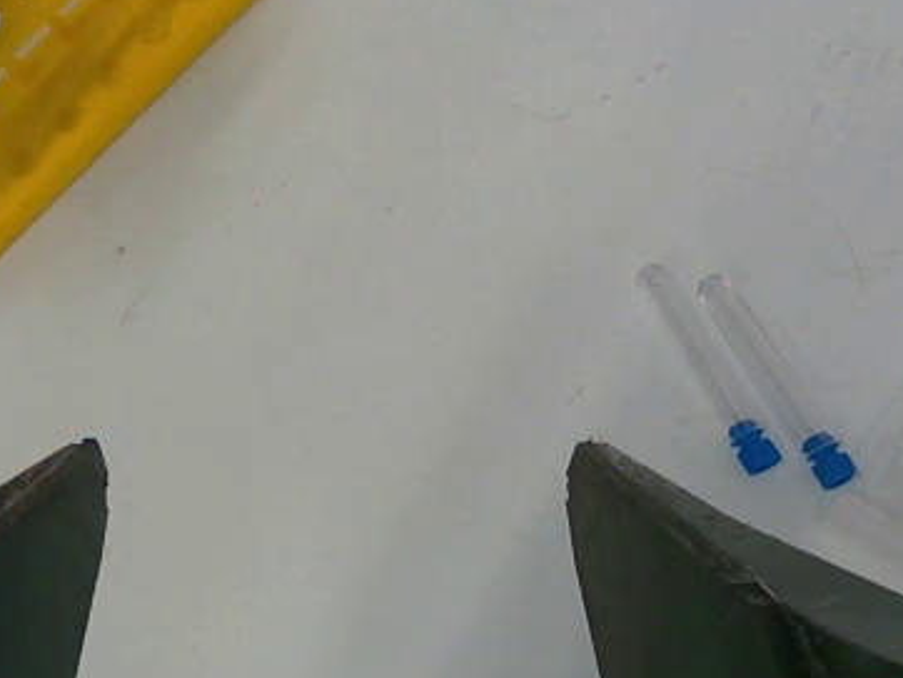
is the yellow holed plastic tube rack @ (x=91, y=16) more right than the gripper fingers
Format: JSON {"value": false}
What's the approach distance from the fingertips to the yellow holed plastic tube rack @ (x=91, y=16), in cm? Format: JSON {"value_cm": 34}
